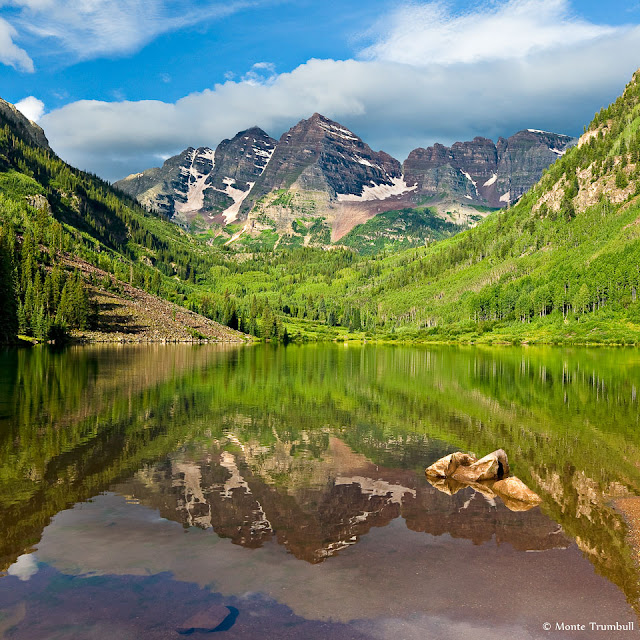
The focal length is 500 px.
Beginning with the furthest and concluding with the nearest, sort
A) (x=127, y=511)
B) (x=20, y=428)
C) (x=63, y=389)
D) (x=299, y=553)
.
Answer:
(x=63, y=389)
(x=20, y=428)
(x=127, y=511)
(x=299, y=553)

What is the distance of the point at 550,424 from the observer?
139 ft

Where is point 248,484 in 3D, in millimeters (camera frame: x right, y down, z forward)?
(-3620, 8330, 25422)

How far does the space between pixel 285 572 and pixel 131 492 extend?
11.1 metres

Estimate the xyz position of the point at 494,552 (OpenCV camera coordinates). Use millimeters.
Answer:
(6316, 8415, 18172)

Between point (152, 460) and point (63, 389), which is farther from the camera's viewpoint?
point (63, 389)

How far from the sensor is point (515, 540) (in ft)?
63.0

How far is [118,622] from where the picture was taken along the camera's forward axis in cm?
1341

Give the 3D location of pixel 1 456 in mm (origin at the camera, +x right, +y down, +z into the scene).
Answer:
(-18338, 7859, 28906)

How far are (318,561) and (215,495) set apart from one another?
319 inches

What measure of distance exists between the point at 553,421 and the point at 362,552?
104 ft

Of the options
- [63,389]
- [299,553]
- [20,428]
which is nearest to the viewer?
[299,553]

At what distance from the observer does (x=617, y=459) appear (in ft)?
101

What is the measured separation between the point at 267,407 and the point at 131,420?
45.5 feet

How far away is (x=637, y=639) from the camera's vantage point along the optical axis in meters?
13.1

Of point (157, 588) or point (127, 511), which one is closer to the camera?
point (157, 588)

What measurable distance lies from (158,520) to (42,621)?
24.0ft

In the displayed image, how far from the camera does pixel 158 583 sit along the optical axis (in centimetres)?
1551

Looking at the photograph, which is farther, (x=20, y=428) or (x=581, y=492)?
(x=20, y=428)

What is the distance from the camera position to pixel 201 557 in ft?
56.3

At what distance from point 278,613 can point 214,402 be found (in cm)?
3956

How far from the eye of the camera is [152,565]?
16734mm

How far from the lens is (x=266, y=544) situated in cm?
1831
